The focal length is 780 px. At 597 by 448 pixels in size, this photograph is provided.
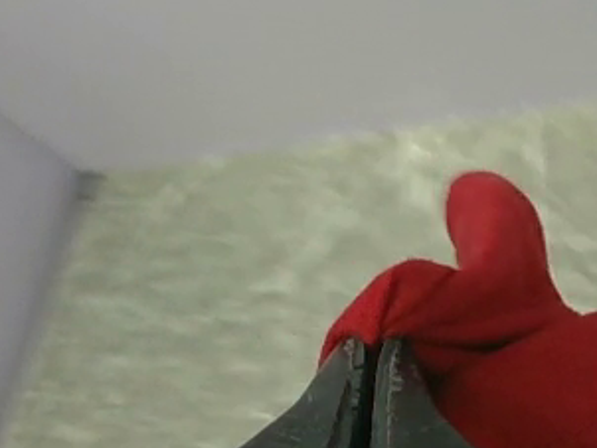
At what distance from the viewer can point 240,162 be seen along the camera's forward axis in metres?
0.826

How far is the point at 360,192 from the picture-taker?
2.328 feet

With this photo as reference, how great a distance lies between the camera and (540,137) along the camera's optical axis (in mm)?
623

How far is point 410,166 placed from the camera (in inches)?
27.16

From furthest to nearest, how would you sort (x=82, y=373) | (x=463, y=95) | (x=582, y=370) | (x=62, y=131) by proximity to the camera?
1. (x=62, y=131)
2. (x=82, y=373)
3. (x=463, y=95)
4. (x=582, y=370)

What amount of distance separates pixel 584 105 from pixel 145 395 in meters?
0.475

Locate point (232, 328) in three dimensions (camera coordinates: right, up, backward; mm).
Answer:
(-59, -97, -721)

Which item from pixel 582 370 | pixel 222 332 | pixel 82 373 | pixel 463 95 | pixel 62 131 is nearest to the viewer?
pixel 582 370

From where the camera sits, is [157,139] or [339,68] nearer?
[339,68]

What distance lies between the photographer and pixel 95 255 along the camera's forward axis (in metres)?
0.893

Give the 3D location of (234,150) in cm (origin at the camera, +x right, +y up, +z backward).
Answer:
(-6.5, 7.7, -84.1)

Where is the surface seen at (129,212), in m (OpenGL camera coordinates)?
(-0.184, 0.012, -0.894)

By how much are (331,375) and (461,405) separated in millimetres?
31

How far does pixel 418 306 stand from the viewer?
5.50 inches

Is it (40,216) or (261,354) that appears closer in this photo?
(261,354)

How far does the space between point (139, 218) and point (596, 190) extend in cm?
50.5

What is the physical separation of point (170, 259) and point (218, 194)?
0.082 metres

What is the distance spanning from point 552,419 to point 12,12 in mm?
684

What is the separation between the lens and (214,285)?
763 millimetres

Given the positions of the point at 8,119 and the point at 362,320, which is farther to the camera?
the point at 8,119

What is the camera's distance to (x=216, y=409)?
2.255 feet

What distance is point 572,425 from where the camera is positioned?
137mm

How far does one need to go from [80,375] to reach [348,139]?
0.363 m
